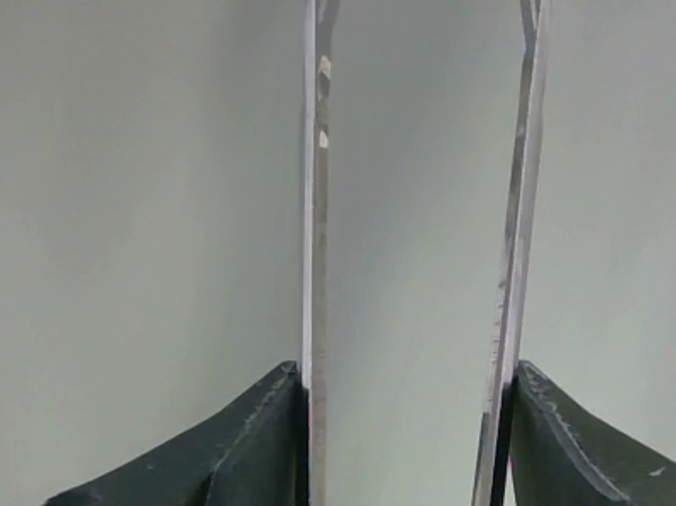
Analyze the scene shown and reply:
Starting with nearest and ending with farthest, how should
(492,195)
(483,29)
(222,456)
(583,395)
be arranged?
(222,456) < (483,29) < (492,195) < (583,395)

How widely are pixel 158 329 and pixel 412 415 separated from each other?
13.2 centimetres

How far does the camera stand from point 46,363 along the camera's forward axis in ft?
1.081

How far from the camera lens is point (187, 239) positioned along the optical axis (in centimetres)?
30.8

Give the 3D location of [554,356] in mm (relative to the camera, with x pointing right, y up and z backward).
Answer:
(109, -52, -321)

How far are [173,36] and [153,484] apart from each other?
236 millimetres

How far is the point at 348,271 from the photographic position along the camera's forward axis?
311 mm

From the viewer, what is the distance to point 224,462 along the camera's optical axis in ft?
0.288

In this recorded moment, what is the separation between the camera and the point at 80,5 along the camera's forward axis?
280mm

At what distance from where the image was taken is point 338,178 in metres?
0.297

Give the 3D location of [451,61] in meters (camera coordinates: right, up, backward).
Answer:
(0.048, 0.081, -0.281)

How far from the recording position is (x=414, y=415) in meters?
0.333

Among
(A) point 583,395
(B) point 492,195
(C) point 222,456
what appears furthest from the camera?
(A) point 583,395

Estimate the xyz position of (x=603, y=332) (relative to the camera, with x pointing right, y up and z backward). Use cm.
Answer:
(13.2, -3.9, -31.6)

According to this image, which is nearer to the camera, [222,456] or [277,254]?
[222,456]

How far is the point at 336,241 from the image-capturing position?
30.6 centimetres

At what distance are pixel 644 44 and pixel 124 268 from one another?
25.1 cm

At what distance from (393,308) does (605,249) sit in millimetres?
104

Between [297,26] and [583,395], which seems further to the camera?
[583,395]

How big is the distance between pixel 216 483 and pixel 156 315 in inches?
9.79

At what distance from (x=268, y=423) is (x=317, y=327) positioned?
0.694 feet

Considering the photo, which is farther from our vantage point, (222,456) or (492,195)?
(492,195)

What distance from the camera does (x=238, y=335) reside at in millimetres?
322
